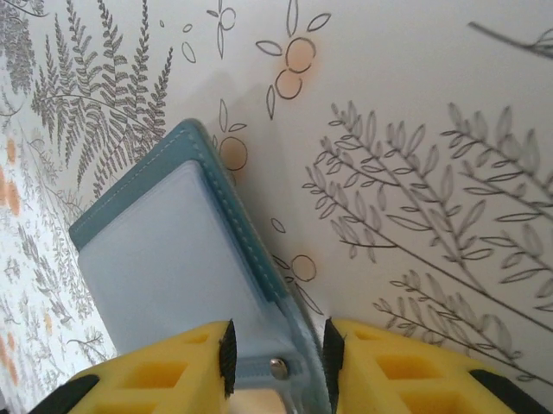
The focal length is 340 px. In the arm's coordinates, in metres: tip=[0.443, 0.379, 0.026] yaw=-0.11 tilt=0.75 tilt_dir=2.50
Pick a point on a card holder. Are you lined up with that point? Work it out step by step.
Card holder: at (164, 260)
Going straight down, the gripper lands at: (294, 328)
Gap right in the picture ≈ -0.047 m
Gap up in the picture ≈ 0.016 m
Picture right, in the arm's axes = (cos(yaw), sin(yaw)) = (cos(-0.11), sin(-0.11)) = (0.994, -0.110)
Picture up, in the arm's axes = (-sin(yaw), cos(yaw)) = (0.110, 0.994)
Move = gap right × picture right + gap up × picture up = -0.047 × (0.994, -0.110) + 0.016 × (0.110, 0.994) = (-0.045, 0.021) m
New position = tip + move = (0.443, 0.379) + (-0.045, 0.021) = (0.398, 0.400) m
Length of the move = √((-0.045)² + 0.021²) = 0.050 m
Lined up (within 0.02 m)? 0.050 ≥ 0.02, so no
